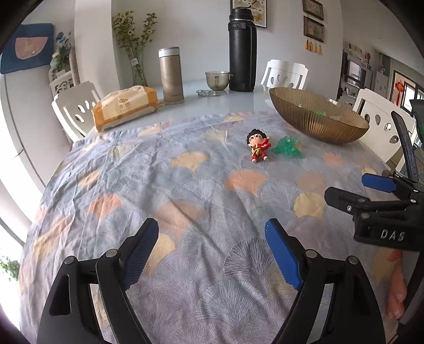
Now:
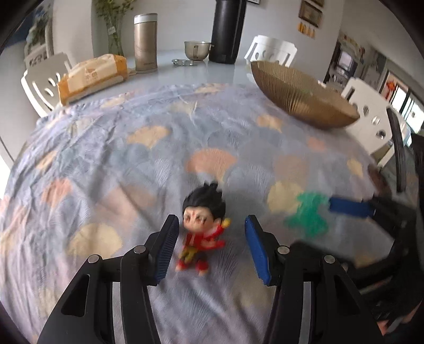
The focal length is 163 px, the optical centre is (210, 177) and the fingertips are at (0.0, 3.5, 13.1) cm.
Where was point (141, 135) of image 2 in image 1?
[183, 160]
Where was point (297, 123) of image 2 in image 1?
[315, 142]
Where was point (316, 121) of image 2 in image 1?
[331, 138]
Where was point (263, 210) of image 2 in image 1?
[291, 217]
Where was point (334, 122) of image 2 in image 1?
[347, 136]
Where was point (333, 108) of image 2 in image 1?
[346, 124]
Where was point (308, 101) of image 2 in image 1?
[322, 121]
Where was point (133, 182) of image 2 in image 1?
[181, 198]
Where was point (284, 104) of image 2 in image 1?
[301, 127]
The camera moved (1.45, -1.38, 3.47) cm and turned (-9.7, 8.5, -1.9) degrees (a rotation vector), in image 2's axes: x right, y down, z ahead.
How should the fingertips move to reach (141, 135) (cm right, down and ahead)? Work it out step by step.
Match in image 1: (183, 160)
Lens distortion: too large to triangulate
Depth by eye ~ 19.3 cm
Right of the camera ~ -8.9 cm
Down from the camera ~ -5.4 cm
From the fingertips = (right, down, depth) - fingertips = (-8.9, -5.4, 19.3) - (0.0, 3.5, 13.1) = (-8.9, -8.9, 6.2) cm
If I closed now, would that point be between the fingertips? no
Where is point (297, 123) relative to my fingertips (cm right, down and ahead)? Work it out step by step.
Match in image 1: (315, 142)
Lens distortion: too large to triangulate
Depth by eye ~ 26.2 cm
Right of the camera ~ 16.4 cm
Down from the camera ~ -9.9 cm
From the fingertips = (right, down, depth) - fingertips = (16.4, -9.9, 26.2) - (0.0, 3.5, 13.1) = (16.4, -13.4, 13.1) cm
If I closed now, would that point be between the fingertips? no
